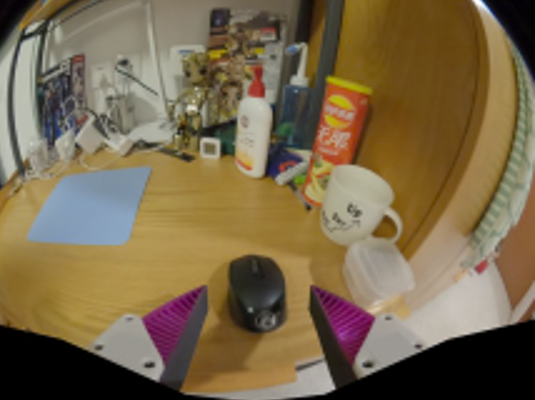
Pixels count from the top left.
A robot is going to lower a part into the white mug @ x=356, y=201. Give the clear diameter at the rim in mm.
85
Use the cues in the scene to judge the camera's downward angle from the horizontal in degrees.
38
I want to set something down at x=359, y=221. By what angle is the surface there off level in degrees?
86
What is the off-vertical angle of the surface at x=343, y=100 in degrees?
1
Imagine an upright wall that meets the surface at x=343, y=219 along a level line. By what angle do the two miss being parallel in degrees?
4
